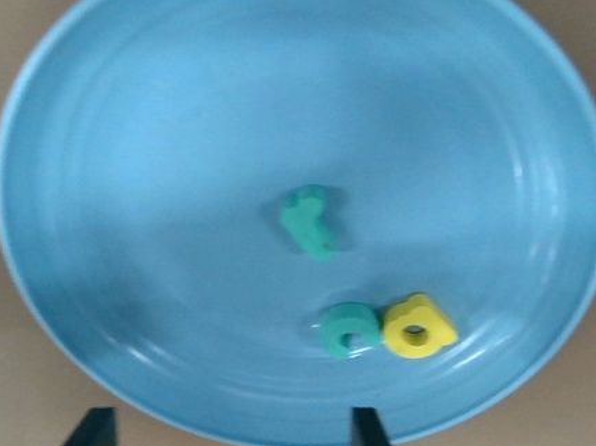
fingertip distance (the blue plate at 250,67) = 11.1 cm
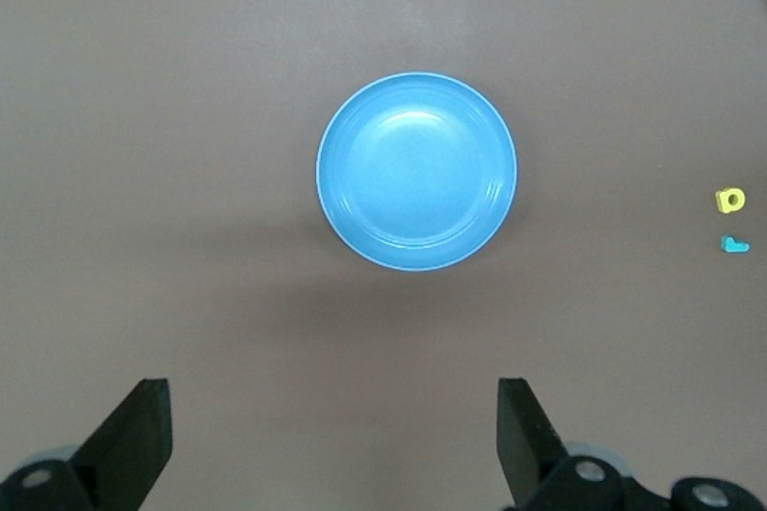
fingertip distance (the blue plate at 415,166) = 41.2 cm
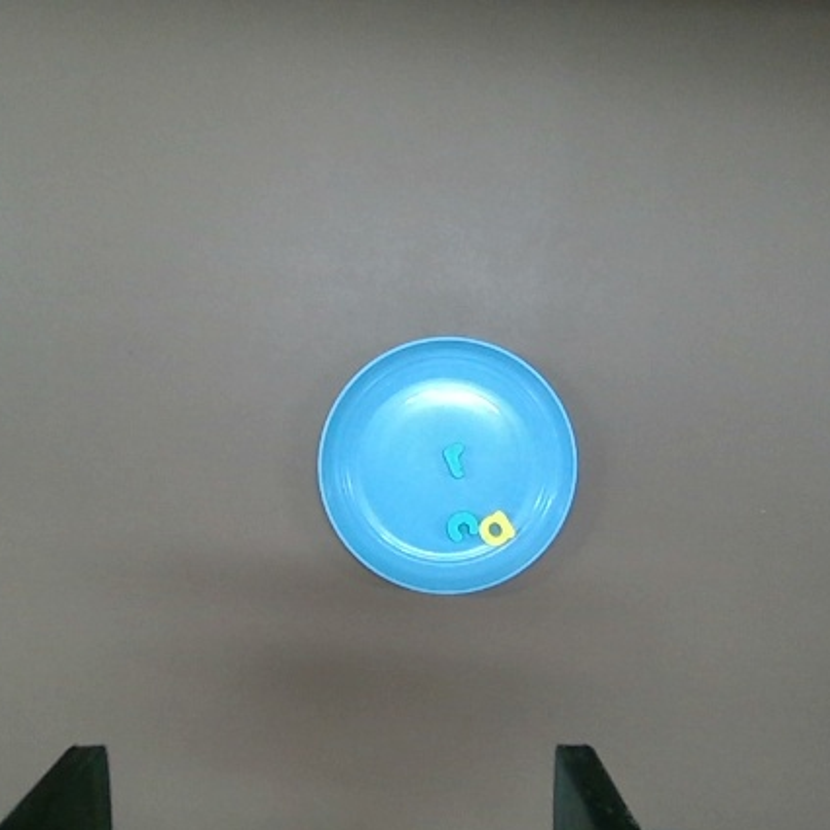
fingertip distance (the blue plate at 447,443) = 44.4 cm
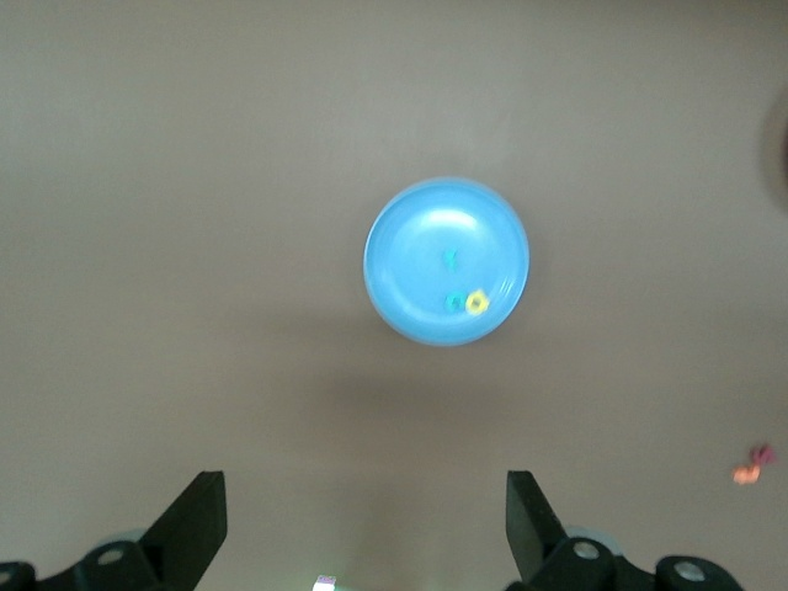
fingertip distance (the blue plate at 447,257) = 44.9 cm
